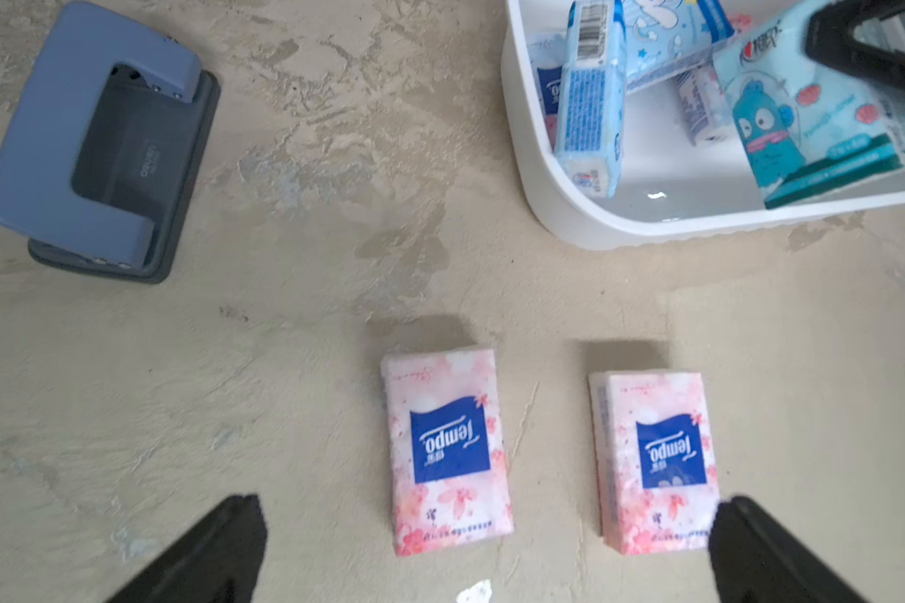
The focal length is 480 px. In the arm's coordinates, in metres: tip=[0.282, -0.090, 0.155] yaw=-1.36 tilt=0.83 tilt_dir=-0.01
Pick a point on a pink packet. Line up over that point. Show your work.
Pink packet: pixel (450, 481)
Going straight down, the gripper lands at: (432, 472)
Error right in the picture ≈ 0.007 m
Error up in the picture ≈ -0.004 m
Picture right, in the arm's axes = (cos(yaw), sin(yaw)) = (cos(-1.36), sin(-1.36)) = (0.209, -0.978)
Picture up, in the arm's axes = (-sin(yaw), cos(yaw)) = (0.978, 0.209)
Move = error right × picture right + error up × picture up = 0.007 × (0.209, -0.978) + (-0.004) × (0.978, 0.209) = (-0.002, -0.008) m
New position = tip + move = (0.282, -0.090) + (-0.002, -0.008) = (0.280, -0.098) m
Distance to move = √((-0.002)² + (-0.008)²) = 0.008 m
Already lined up (within 0.02 m)? 0.008 < 0.02, so yes
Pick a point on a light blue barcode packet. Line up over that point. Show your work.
Light blue barcode packet: pixel (587, 150)
Going straight down, the gripper lands at: (432, 472)
Error right in the picture ≈ 0.056 m
Error up in the picture ≈ 0.119 m
Picture right, in the arm's axes = (cos(yaw), sin(yaw)) = (cos(-1.36), sin(-1.36)) = (0.209, -0.978)
Picture up, in the arm's axes = (-sin(yaw), cos(yaw)) = (0.978, 0.209)
Move = error right × picture right + error up × picture up = 0.056 × (0.209, -0.978) + 0.119 × (0.978, 0.209) = (0.128, -0.030) m
New position = tip + move = (0.282, -0.090) + (0.128, -0.030) = (0.410, -0.120) m
Distance to move = √(0.128² + (-0.030)²) = 0.131 m
Already lined up (within 0.02 m)? 0.131 ≥ 0.02, so no
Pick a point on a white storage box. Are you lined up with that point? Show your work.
White storage box: pixel (687, 192)
Going straight down, the gripper lands at: (432, 472)
Error right in the picture ≈ 0.152 m
Error up in the picture ≈ 0.141 m
Picture right, in the arm's axes = (cos(yaw), sin(yaw)) = (cos(-1.36), sin(-1.36)) = (0.209, -0.978)
Picture up, in the arm's axes = (-sin(yaw), cos(yaw)) = (0.978, 0.209)
Move = error right × picture right + error up × picture up = 0.152 × (0.209, -0.978) + 0.141 × (0.978, 0.209) = (0.170, -0.119) m
New position = tip + move = (0.282, -0.090) + (0.170, -0.119) = (0.452, -0.209) m
Distance to move = √(0.170² + (-0.119)²) = 0.208 m
Lined up (within 0.02 m)? 0.208 ≥ 0.02, so no
